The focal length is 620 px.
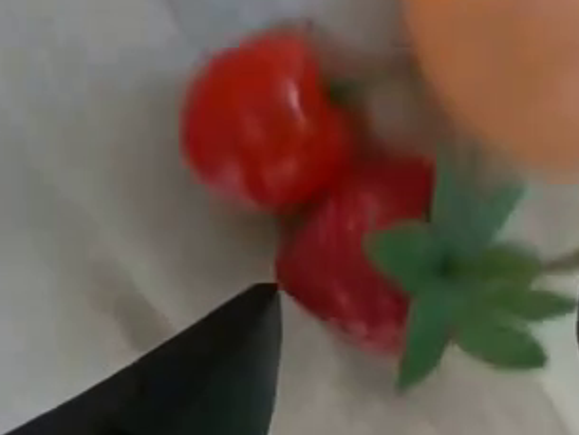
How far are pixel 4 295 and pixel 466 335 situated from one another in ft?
0.292

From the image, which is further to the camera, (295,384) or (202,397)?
(295,384)

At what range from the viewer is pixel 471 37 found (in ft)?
0.207

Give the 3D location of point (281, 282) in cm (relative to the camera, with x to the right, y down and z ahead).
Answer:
(-0.1, 1.1, 10.8)

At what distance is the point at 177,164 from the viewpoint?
0.115m

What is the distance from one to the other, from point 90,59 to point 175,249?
37 mm

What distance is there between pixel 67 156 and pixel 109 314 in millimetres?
32

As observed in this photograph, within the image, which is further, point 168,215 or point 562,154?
point 168,215

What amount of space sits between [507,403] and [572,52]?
0.088 meters

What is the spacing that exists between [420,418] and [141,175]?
0.074m

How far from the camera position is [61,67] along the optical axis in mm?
111

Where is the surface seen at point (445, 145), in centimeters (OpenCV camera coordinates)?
(2.7, -1.3, 10.5)

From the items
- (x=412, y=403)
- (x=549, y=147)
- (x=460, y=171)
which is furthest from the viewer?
(x=412, y=403)

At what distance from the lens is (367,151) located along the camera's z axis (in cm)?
10.8

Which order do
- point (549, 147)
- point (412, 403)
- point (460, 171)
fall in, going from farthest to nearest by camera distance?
1. point (412, 403)
2. point (460, 171)
3. point (549, 147)

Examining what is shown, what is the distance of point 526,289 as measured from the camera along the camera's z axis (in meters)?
0.112

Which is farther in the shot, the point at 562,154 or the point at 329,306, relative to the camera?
the point at 329,306

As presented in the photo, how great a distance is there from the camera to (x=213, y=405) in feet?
0.247

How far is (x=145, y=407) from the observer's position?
0.222 feet

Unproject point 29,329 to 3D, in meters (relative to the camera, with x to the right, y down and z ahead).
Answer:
(-0.051, 0.022, 0.132)

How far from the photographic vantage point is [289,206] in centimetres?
10.2

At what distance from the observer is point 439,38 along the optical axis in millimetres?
66

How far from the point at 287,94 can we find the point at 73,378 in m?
0.081
